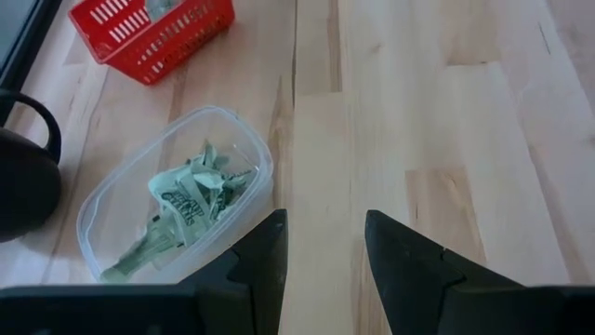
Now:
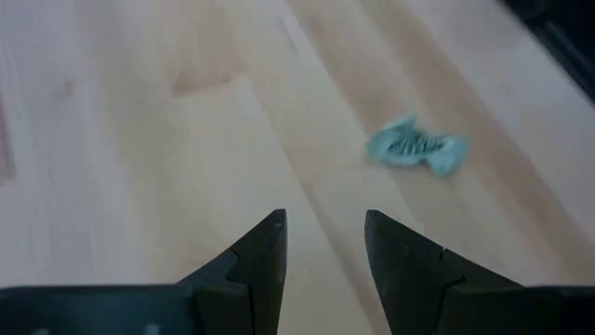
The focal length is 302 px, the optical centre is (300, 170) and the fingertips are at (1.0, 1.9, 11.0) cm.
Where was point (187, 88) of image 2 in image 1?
[454, 62]
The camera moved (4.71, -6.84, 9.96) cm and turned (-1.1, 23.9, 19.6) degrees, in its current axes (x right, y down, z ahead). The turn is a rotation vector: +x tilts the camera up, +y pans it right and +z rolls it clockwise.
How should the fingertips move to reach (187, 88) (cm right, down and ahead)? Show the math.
Match in image 1: (454, 62)
Lens distortion: small
Without the rotation = (454, 62) rotated by (1.1, -23.9, -19.6) degrees = (278, 44)
Disparity in x = 278 − 187 = 91 px
Pixels from centre = 278 − 300 = -22 px
Depth = (focal length × move right − pixels from centre × move ahead) / disparity = (302 × 4.71 − (-22) × 9.96) / 91 = (1422.42 − (-219.12)) / 91 = 1641.54 / 91 = 18.0 cm
Right of the camera = (x − centre x) × depth / focal length = (187 − 300) × 18.0 / 302 = -6.7 cm
Down from the camera = (y − centre y) × depth / focal length = (88 − 170) × 18.0 / 302 = -4.9 cm
Offset = (right, down, depth) − fingertips = (-6.7, -4.9, 18.0) − (1.0, 1.9, 11.0) = (-7.7, -6.8, 7.0) cm
Between the fingers? no
